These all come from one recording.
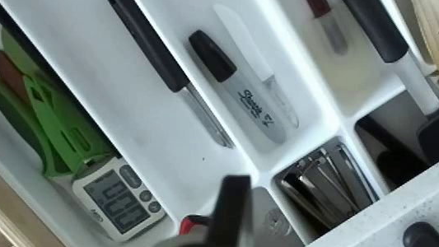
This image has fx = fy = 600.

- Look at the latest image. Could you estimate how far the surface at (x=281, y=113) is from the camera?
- 60.7 cm
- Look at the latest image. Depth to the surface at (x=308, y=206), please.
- 61.0 cm
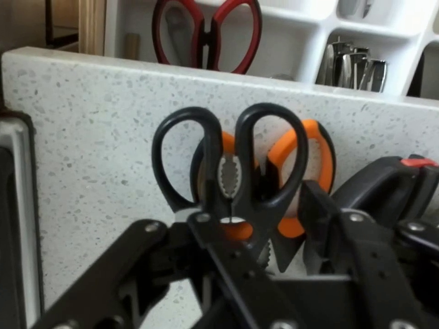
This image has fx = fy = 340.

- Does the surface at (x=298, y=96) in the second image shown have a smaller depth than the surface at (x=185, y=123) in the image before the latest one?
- Yes
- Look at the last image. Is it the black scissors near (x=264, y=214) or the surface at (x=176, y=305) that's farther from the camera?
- The surface at (x=176, y=305)
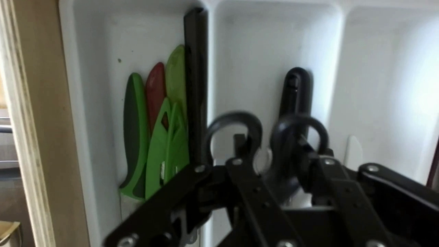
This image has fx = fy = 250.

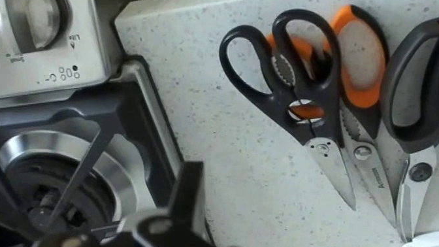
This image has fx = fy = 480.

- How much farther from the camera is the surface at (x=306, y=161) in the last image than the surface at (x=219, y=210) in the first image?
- 27.6 cm
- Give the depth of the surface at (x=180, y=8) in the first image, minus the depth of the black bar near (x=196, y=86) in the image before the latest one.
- 36.8 cm
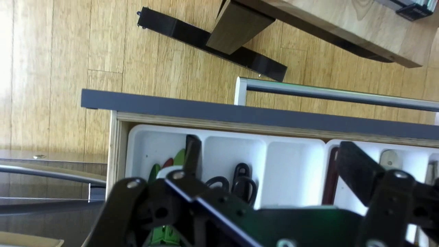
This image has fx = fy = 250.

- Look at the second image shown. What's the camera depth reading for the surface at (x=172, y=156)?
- 20.5 cm
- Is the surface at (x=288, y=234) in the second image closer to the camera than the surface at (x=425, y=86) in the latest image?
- Yes
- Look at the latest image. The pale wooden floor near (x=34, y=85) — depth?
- 102.6 cm
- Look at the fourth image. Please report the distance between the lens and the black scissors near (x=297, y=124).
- 36.8 cm
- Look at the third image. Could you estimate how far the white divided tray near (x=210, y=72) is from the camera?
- 18.5 cm
